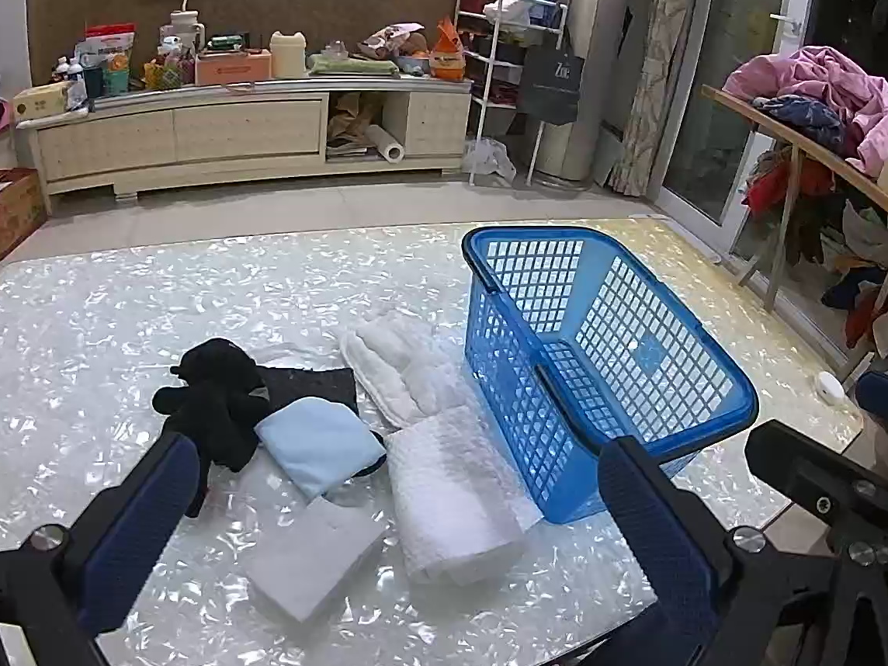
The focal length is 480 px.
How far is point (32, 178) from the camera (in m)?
1.289
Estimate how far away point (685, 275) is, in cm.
69.3
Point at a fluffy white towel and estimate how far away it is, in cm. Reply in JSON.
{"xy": [396, 359], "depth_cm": 44.2}
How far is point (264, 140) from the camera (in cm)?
161.4
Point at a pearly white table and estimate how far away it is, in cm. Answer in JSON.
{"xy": [78, 320], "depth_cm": 45.8}
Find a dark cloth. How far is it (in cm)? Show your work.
Location: (318, 383)
Edge pixels: (266, 388), (356, 390)
Span in pixels = √((356 − 266)² + (390 − 388)²) = 90 px
Actual span ≈ 8.2 cm
Depth = focal length × actual span / span in pixels = 480 × 8.2 / 90 = 43.7 cm
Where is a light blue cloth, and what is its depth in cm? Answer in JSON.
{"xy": [318, 445], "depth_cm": 36.7}
